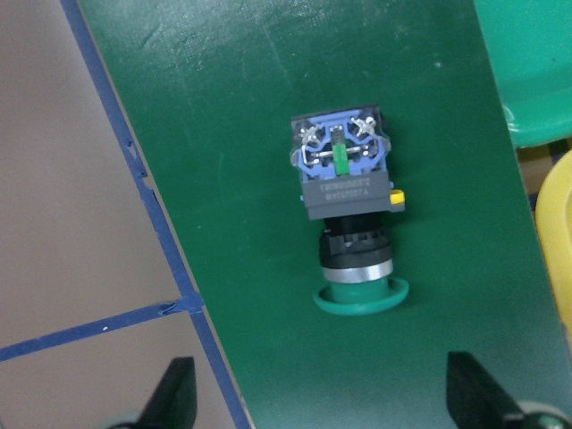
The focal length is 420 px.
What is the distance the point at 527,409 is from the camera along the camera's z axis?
0.189m

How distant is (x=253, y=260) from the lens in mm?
190

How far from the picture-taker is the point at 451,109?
0.548 feet

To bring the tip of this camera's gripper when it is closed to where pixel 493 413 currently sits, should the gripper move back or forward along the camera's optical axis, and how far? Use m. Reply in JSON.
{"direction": "back", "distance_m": 0.049}

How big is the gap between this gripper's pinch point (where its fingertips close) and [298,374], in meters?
0.044

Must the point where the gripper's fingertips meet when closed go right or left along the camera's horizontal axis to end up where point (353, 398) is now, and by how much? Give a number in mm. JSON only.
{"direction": "right", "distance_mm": 20}

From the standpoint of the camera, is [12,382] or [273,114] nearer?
[273,114]

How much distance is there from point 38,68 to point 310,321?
22.9 centimetres

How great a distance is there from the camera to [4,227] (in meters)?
0.287

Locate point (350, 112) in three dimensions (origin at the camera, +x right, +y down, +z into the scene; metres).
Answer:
(0.024, -0.039, 0.158)

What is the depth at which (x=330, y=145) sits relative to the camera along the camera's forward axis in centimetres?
15.7

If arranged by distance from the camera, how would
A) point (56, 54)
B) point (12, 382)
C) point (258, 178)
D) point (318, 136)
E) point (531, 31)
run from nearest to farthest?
point (318, 136), point (258, 178), point (531, 31), point (56, 54), point (12, 382)

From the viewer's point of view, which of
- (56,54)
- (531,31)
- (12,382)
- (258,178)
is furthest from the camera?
(12,382)

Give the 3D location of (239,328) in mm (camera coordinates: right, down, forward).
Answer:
(-23, 54, 198)

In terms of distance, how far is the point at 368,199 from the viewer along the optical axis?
0.152m

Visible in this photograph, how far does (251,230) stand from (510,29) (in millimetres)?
175

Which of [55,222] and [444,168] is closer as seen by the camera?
[444,168]

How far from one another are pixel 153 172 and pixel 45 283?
0.168 metres

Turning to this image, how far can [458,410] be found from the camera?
0.136 m

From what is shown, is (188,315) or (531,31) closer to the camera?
(531,31)

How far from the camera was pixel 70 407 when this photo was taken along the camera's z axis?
12.30 inches

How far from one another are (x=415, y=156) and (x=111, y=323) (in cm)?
23.6

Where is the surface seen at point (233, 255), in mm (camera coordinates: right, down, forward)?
(-25, 19, 191)

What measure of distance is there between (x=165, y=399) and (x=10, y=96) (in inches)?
9.65

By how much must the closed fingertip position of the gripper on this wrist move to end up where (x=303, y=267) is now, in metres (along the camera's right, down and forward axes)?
(-0.005, -0.034, 0.028)

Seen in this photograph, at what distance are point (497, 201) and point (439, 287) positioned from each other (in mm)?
44

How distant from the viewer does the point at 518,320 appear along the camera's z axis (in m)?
0.181
